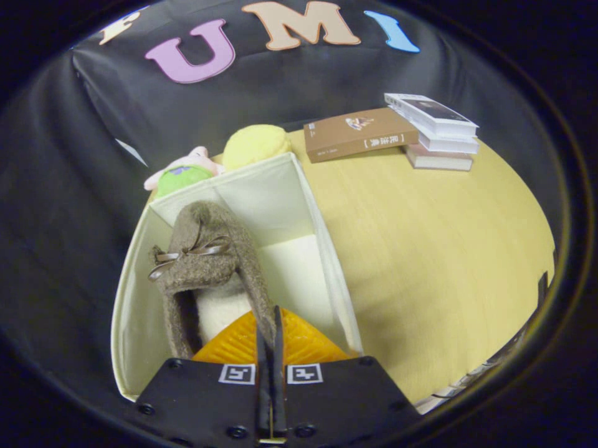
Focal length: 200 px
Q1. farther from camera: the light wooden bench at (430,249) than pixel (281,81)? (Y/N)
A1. N.

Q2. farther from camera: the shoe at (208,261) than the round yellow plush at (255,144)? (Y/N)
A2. N.

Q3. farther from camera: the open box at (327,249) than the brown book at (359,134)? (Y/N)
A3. N.

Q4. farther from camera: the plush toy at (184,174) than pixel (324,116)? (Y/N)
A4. N.

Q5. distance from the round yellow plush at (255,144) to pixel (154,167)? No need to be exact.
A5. ~63 centimeters.

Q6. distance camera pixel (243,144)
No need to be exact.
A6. ~39 centimeters.

